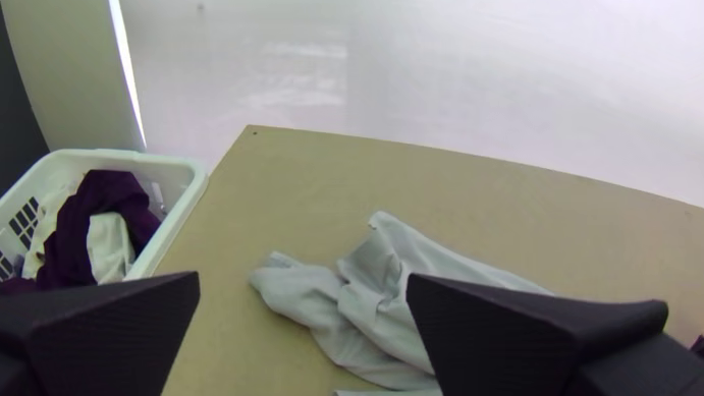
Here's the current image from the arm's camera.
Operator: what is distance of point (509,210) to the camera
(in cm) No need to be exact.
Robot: Close to 45 centimetres.
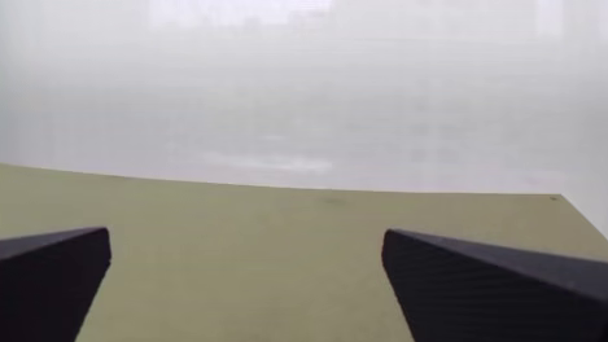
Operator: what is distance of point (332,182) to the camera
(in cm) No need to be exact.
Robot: Close to 70 centimetres.
